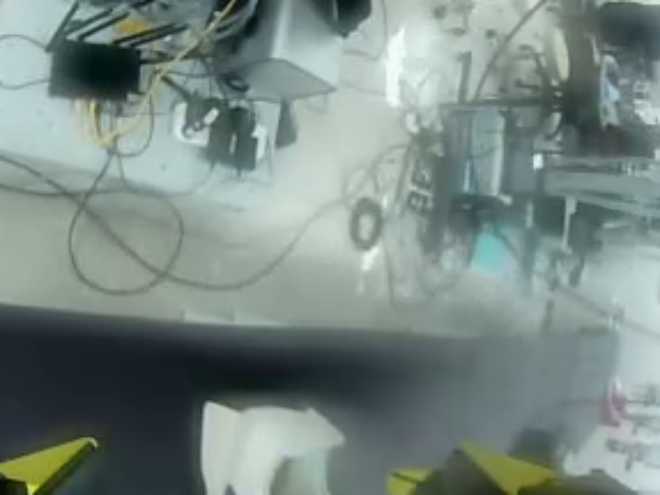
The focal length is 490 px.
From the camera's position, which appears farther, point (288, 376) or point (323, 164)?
point (323, 164)

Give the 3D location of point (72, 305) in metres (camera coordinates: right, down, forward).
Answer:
(-0.592, 0.129, 1.003)

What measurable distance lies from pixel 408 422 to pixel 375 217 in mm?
1250

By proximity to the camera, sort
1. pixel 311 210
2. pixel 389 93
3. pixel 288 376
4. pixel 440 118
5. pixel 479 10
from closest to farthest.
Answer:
1. pixel 288 376
2. pixel 311 210
3. pixel 389 93
4. pixel 440 118
5. pixel 479 10

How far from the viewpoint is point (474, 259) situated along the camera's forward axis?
241.9 cm

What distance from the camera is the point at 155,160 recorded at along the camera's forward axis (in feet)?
3.427

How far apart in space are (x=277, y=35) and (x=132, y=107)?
1.180 ft

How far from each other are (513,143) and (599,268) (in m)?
0.826

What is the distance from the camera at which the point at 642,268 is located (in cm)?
203.0

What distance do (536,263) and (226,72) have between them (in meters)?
2.093

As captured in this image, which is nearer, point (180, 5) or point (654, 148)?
point (180, 5)

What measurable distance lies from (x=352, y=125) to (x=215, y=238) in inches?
28.61

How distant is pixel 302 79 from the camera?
1122 mm

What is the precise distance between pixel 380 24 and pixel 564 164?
3.628ft

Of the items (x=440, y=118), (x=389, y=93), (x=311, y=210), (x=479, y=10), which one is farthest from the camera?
(x=479, y=10)

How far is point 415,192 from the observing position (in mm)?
2084

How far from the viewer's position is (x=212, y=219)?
130.1 centimetres

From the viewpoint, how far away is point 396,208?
78.29 inches

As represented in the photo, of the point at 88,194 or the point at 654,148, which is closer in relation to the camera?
the point at 88,194

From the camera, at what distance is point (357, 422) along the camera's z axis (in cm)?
59.2

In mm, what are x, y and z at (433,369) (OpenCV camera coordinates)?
(167, 191, 743)

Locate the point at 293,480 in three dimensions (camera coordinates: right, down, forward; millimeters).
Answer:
(-30, 208, 400)

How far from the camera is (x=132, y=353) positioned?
1.149 feet
